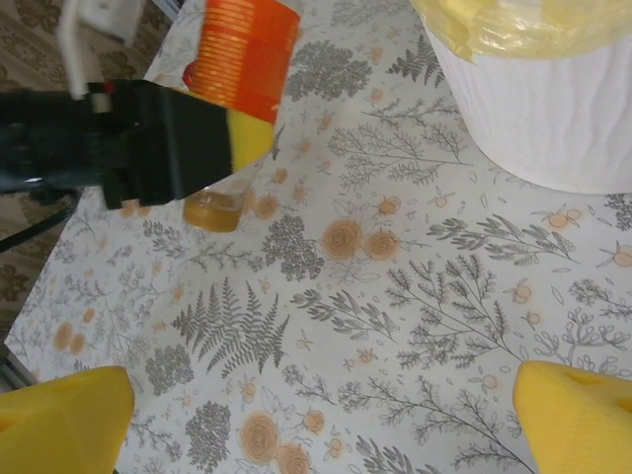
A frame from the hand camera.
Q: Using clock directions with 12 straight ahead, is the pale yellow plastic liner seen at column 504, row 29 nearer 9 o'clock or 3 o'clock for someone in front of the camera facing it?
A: 9 o'clock
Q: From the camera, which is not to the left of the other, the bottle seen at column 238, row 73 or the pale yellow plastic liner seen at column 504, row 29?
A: the pale yellow plastic liner
